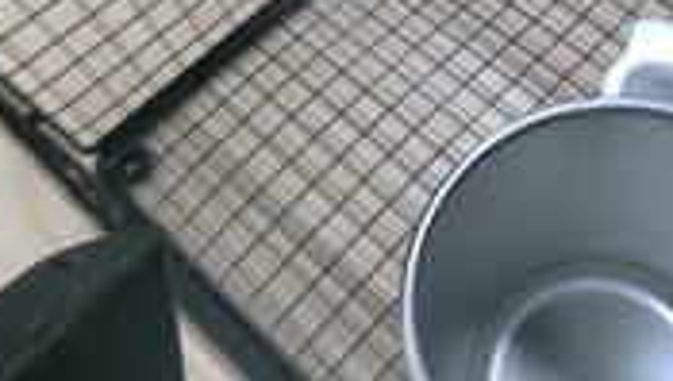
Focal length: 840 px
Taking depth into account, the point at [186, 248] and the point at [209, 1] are 0.105 metres apart.
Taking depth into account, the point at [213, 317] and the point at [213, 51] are 0.107 metres apart.
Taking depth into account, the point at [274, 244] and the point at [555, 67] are 0.121 metres apart.
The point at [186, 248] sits 0.310 metres from the camera.
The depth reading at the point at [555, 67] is 0.305 metres.
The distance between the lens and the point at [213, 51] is 0.340 metres.
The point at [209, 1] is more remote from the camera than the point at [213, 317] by 0.059 metres.
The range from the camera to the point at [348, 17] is 0.337 metres.
